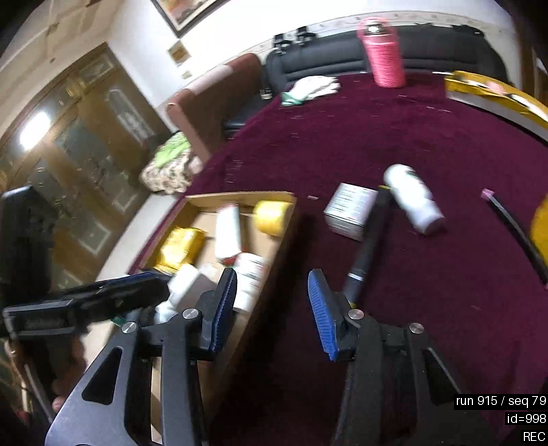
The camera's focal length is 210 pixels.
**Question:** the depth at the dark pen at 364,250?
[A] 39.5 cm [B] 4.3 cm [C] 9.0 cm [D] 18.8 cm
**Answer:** [D]

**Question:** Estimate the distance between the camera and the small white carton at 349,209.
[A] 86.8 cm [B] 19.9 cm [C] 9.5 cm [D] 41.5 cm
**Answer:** [B]

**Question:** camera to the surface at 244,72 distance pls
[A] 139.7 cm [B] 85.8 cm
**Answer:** [A]

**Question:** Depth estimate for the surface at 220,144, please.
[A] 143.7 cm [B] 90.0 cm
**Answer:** [A]

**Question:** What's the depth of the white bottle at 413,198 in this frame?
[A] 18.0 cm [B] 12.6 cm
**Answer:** [A]

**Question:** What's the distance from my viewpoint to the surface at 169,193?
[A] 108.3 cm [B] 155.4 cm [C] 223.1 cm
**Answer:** [C]

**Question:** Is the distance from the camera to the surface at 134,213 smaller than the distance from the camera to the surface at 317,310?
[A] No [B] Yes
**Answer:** [A]

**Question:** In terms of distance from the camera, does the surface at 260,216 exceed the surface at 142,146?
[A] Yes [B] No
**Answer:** [B]

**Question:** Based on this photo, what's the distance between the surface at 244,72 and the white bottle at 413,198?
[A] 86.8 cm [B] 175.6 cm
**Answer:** [B]

